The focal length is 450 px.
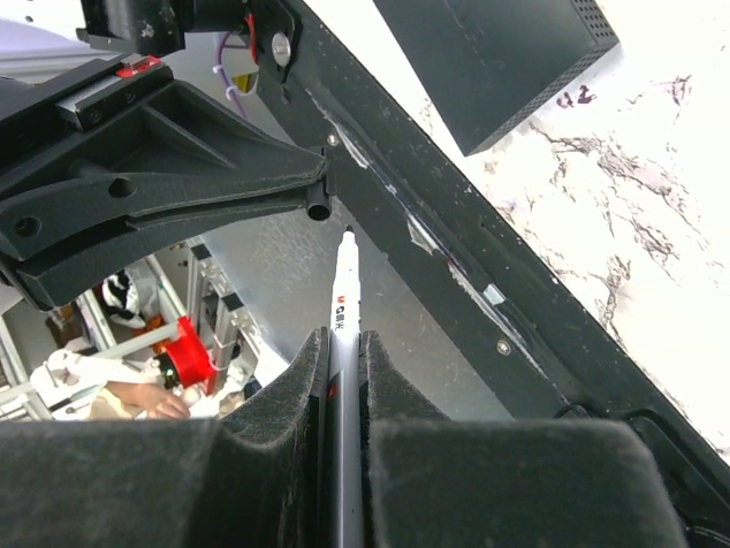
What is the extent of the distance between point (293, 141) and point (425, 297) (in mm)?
222

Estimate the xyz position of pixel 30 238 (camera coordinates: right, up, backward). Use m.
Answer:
(-0.115, 0.012, -0.155)

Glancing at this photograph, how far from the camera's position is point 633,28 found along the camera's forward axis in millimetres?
217

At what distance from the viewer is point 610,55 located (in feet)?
0.749

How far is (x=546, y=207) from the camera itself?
28.6 cm

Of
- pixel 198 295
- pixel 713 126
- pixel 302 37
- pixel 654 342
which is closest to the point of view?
pixel 713 126

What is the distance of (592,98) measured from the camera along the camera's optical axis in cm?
24.2

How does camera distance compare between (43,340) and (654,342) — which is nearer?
(654,342)

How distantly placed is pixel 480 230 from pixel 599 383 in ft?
0.438

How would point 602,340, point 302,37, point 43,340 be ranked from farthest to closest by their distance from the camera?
point 43,340 > point 302,37 > point 602,340

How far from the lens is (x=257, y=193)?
0.617 ft

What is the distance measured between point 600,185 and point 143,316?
7.057ft

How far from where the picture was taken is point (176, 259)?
7.436 feet

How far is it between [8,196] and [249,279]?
0.575 metres

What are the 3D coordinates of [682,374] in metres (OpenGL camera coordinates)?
(0.184, -0.058, -0.256)

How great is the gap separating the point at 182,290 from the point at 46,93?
2.068m

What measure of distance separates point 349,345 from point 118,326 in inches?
86.11

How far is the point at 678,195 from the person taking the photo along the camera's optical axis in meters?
0.227

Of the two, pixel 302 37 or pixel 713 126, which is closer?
pixel 713 126

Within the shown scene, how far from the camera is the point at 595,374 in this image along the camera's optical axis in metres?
0.300

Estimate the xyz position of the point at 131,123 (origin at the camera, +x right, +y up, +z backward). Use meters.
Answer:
(-0.095, 0.062, -0.185)

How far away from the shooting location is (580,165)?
259 millimetres
